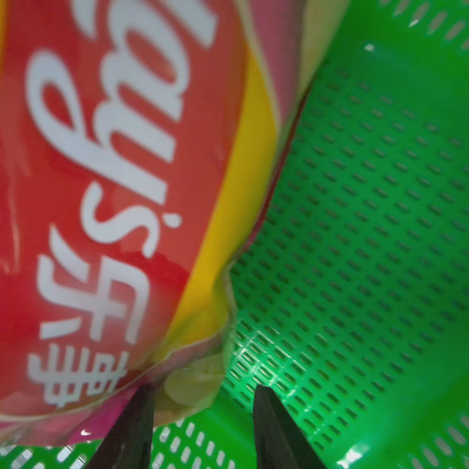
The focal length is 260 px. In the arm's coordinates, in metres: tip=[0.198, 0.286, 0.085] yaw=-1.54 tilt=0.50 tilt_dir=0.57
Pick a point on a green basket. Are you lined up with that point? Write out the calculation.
Green basket: at (411, 277)
Going straight down, the gripper lands at: (234, 335)
Error right in the image ≈ 0.088 m
Error up in the image ≈ 0.036 m
Image right, in the arm's axes = (cos(yaw), sin(yaw)) = (cos(-1.54), sin(-1.54)) = (0.031, -1.000)
Image up, in the arm's axes = (-sin(yaw), cos(yaw)) = (1.000, 0.031)
Move = error right · image right + error up · image up = 0.088 · (0.031, -1.000) + 0.036 · (1.000, 0.031) = (0.039, -0.087) m
Target = tip + move = (0.198, 0.286) + (0.039, -0.087) = (0.237, 0.199) m
Distance to move = √(0.039² + (-0.087)²) = 0.095 m
Lined up (within 0.02 m)? 0.095 ≥ 0.02, so no
